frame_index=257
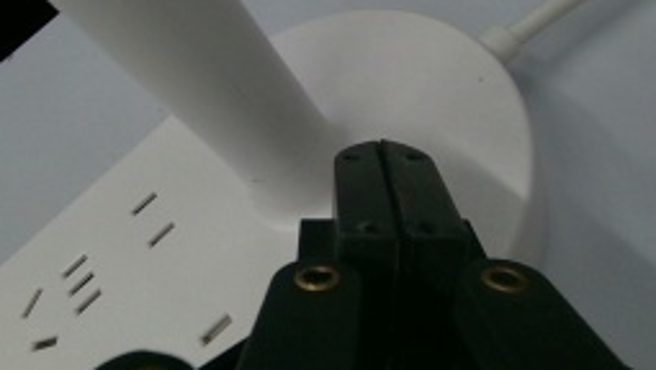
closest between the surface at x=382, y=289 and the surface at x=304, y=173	the surface at x=382, y=289
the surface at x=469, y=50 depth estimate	0.133m
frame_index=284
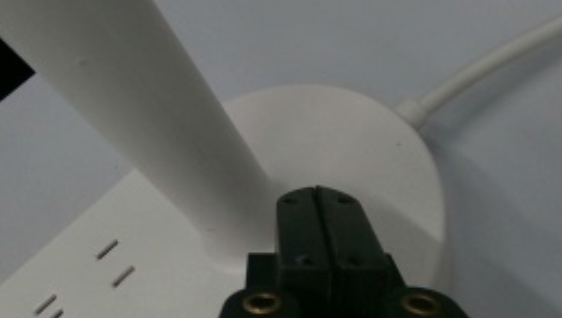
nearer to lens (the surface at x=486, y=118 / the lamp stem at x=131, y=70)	the lamp stem at x=131, y=70
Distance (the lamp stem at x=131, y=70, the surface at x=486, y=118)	0.126m
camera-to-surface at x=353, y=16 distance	0.216m
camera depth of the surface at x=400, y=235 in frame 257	0.074m
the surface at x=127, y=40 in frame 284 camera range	0.074m
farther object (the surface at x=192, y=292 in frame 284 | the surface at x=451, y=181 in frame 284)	the surface at x=451, y=181 in frame 284
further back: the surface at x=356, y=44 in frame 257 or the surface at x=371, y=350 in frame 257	the surface at x=356, y=44 in frame 257
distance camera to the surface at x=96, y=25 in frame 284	0.070m
